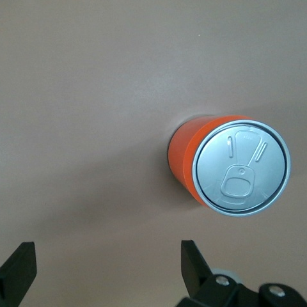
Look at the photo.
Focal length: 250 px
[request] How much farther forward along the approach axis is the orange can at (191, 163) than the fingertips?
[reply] Around 0.264 m forward.
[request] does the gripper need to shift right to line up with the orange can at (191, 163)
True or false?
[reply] True.
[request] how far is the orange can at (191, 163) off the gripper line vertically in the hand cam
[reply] 0.014 m up in the tool frame.
